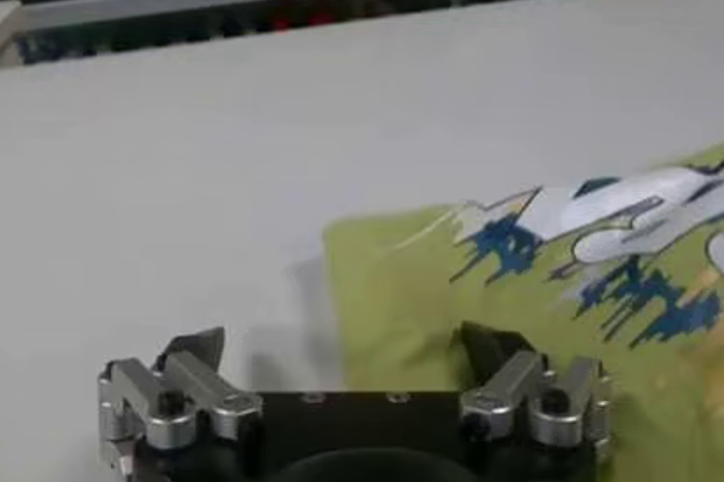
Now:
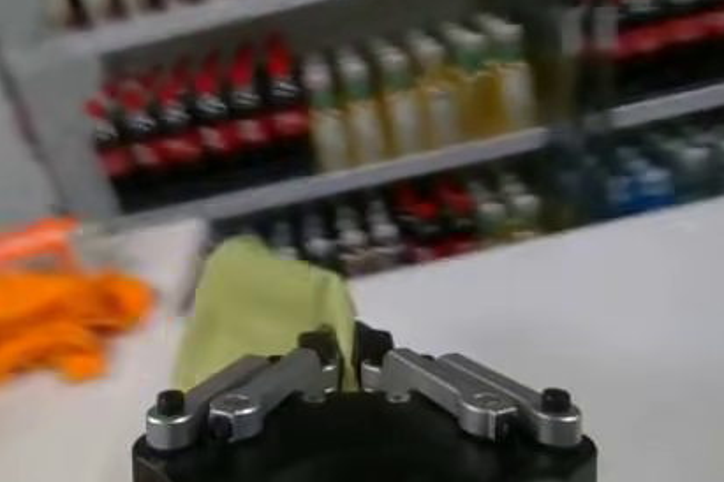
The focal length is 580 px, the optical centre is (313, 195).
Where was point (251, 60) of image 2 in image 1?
out of view
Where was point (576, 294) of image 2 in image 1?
[391, 63]
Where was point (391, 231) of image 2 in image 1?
hidden
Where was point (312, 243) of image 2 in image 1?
hidden
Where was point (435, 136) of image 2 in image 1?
out of view
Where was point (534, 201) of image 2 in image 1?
hidden
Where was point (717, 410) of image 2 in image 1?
[495, 153]
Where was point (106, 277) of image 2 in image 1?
out of view
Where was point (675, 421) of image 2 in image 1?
[448, 161]
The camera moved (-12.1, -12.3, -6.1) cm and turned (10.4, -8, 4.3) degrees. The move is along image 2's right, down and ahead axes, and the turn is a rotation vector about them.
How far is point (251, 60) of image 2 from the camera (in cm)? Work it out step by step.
Match in image 1: out of view, so can't triangulate
Depth ~ 115.1 cm
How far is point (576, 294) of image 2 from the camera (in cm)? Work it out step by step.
Match in image 1: (391, 63)
Lens distortion: small
With the camera's turn undone = (391, 63) rotated by (-10.4, 8, -4.3) degrees = (466, 160)
Parallax in y = 160 - 294 = -134 px
Pixels from centre = 160 - 195 = -35 px
Depth = (focal length * move down - pixels from centre * move ahead) / parallax = (580 * (-12.3) - (-35) * (-6.1)) / (-134) = (-7134 - 213.5) / (-134) = -7347.5 / (-134) = 54.8 cm
